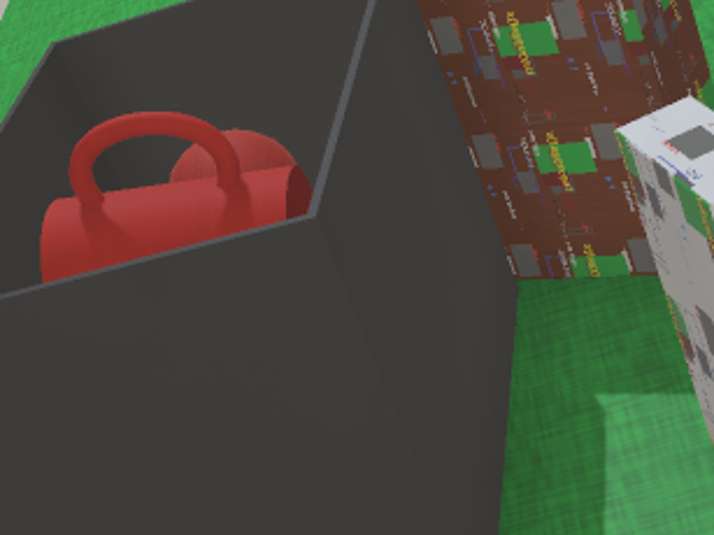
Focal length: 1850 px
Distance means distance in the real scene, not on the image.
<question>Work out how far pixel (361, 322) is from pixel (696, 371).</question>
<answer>0.185 m</answer>
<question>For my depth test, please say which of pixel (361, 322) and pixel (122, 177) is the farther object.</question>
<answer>Pixel (122, 177)</answer>
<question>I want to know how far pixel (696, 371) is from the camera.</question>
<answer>0.840 m</answer>
